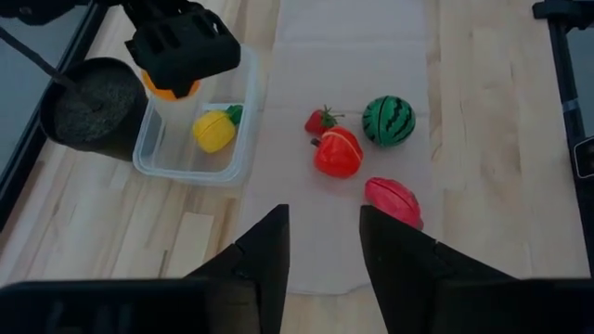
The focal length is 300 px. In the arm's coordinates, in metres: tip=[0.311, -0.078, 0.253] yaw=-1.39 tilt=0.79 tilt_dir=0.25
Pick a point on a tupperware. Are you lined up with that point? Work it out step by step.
Tupperware: pixel (236, 160)
Where the gripper would land if lowered vertically: (324, 282)
Error right in the picture ≈ -0.090 m
Error up in the picture ≈ 0.117 m
Picture right, in the arm's axes = (cos(yaw), sin(yaw)) = (cos(-1.39), sin(-1.39)) = (0.180, -0.984)
Picture up, in the arm's axes = (-sin(yaw), cos(yaw)) = (0.984, 0.180)
Move = error right × picture right + error up × picture up = -0.090 × (0.180, -0.984) + 0.117 × (0.984, 0.180) = (0.099, 0.110) m
Goal = tip + move = (0.311, -0.078) + (0.099, 0.110) = (0.410, 0.032) m
Distance to move = √(0.099² + 0.110²) = 0.148 m
Lined up (within 0.02 m)? 0.148 ≥ 0.02, so no
